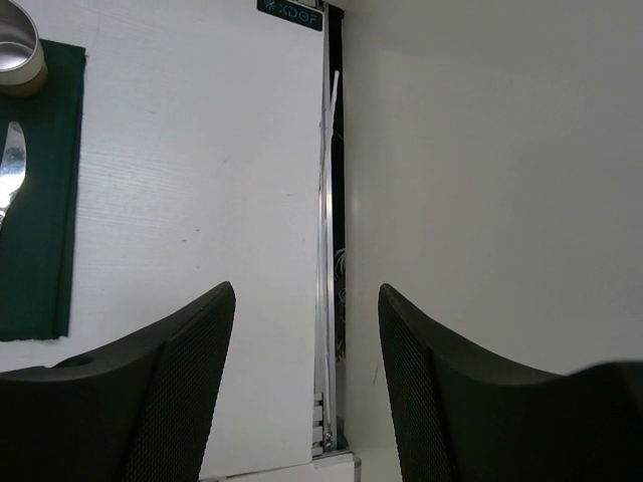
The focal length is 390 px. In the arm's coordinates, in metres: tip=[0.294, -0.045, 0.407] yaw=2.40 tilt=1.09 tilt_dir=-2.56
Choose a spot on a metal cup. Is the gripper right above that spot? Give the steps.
Metal cup: at (23, 67)
Where the gripper would land: (186, 298)
Gap right in the picture ~ -0.180 m
Gap up in the picture ~ 0.229 m
Picture right, in the arm's axes = (cos(yaw), sin(yaw)) = (cos(2.40), sin(2.40)) = (-0.737, 0.675)
Picture up, in the arm's axes = (-sin(yaw), cos(yaw)) = (-0.675, -0.737)
Move = gap right * picture right + gap up * picture up = -0.180 * (-0.737, 0.675) + 0.229 * (-0.675, -0.737) = (-0.022, -0.290) m
New position = tip + move = (0.294, -0.045) + (-0.022, -0.290) = (0.272, -0.335) m
Length of the move = sqrt((-0.022)**2 + (-0.290)**2) = 0.291 m
Lined up (within 0.02 m)? 0.291 >= 0.02, so no
